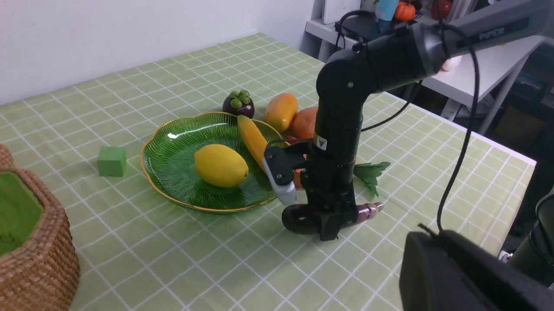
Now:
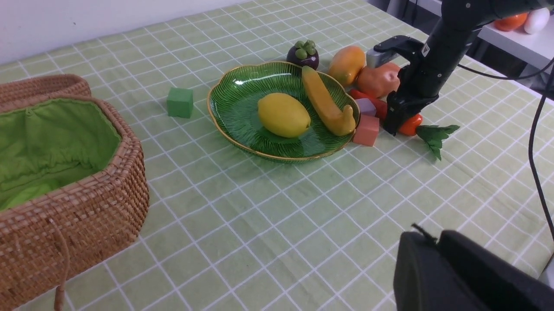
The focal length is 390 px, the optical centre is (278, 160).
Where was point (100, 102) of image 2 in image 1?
[20, 171]
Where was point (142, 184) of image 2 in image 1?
[69, 254]
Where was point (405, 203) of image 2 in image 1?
[347, 244]
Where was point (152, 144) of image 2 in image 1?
[82, 208]
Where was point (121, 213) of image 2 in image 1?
[46, 289]
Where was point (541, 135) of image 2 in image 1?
[466, 165]
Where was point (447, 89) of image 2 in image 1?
[377, 128]
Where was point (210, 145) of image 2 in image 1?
[145, 203]
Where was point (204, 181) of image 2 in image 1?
[139, 243]
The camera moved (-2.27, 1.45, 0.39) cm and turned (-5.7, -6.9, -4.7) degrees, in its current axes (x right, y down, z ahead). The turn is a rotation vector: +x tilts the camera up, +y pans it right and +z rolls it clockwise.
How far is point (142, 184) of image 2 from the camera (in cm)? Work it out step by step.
In image 1: (69, 254)
Lens distortion: small
With the camera's turn undone = (69, 254) rotated by (5.7, 6.9, 4.7) degrees = (124, 196)
Shift in x = 124 − 142 = -18 px
Pixels from centre = 124 − 278 = -154 px
Depth = (focal length × move right − pixels from centre × move ahead) / shift = (390 × (-2.27) − (-154) × 0.39) / (-18) = (-885.3 − (-60.06)) / (-18) = -825.24 / (-18) = 45.8 cm
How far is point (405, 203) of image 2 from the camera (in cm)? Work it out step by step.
In image 1: (347, 244)
Lens distortion: small
With the camera's turn undone = (347, 244) rotated by (5.7, 6.9, 4.7) degrees = (389, 213)
Shift in x = 389 − 405 = -16 px
Pixels from centre = 389 − 278 = 111 px
Depth = (focal length × move right − pixels from centre × move ahead) / shift = (390 × (-2.27) − 111 × 0.39) / (-16) = (-885.3 − 43.29) / (-16) = -928.59 / (-16) = 58.0 cm
